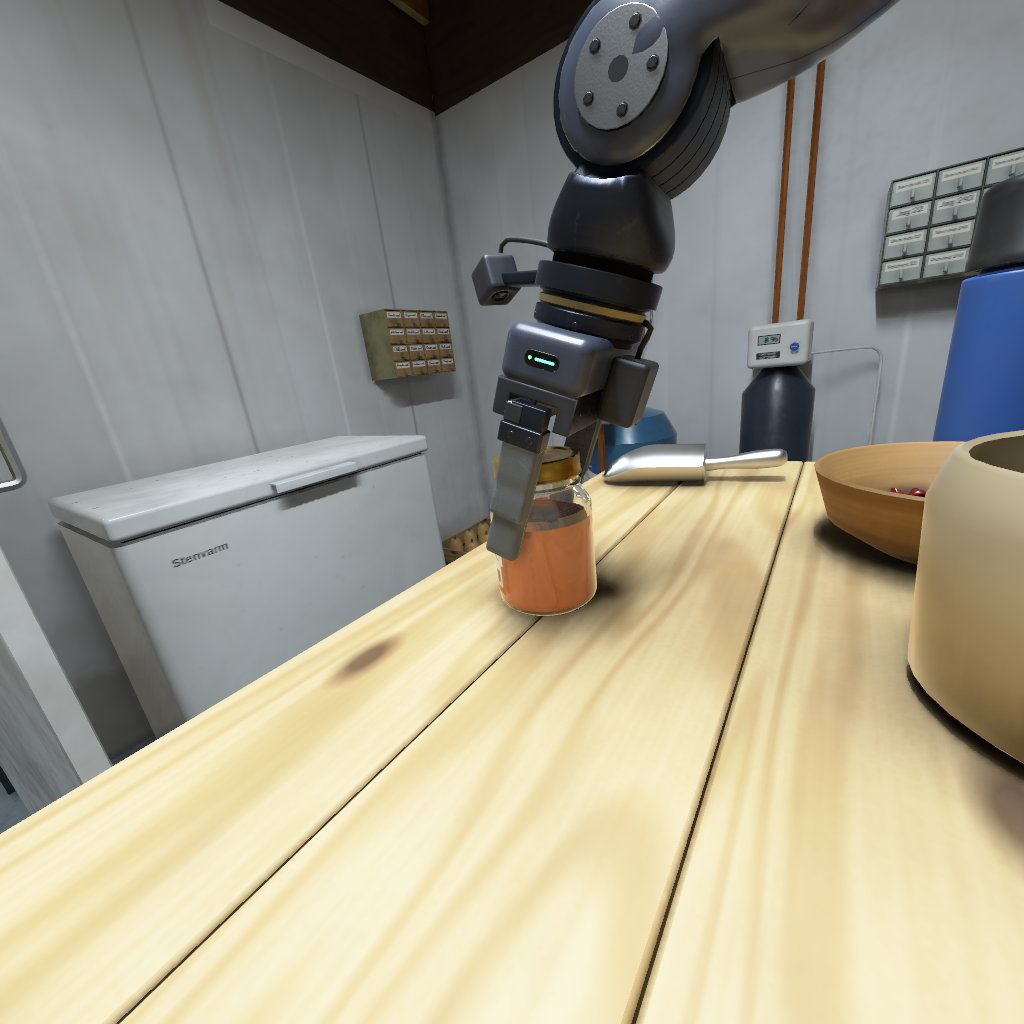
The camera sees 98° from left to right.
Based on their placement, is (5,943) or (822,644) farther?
(822,644)

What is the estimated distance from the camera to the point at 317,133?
176.6 centimetres

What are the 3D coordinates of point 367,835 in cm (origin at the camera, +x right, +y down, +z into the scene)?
(-5.6, 12.5, 17.2)

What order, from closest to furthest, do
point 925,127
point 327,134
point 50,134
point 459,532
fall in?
point 50,134
point 925,127
point 327,134
point 459,532

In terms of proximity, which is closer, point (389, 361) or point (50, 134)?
point (50, 134)

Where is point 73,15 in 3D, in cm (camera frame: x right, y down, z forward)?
(-118.6, -134.3, 120.3)

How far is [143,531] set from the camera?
931 mm

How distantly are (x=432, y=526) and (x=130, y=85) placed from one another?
5.189 ft

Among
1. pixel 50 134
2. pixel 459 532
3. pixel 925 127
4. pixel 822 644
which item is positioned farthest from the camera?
pixel 459 532

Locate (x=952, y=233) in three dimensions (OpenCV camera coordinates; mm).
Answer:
(1262, -798, 1274)

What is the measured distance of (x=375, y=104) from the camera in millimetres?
1962

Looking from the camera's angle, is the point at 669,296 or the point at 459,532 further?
the point at 459,532

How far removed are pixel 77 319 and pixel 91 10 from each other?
843 mm

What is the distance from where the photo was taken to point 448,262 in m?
2.403

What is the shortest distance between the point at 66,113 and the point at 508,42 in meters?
1.697

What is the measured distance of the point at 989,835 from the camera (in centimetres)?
14.8

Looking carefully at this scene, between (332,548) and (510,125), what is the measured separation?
2.088 m

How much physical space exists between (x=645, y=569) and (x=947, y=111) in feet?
6.431

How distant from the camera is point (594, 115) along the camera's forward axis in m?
0.193

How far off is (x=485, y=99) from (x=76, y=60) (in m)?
1.528

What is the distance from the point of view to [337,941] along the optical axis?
0.461ft

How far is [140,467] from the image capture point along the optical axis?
1.409 meters

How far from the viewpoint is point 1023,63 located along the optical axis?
121.7 centimetres
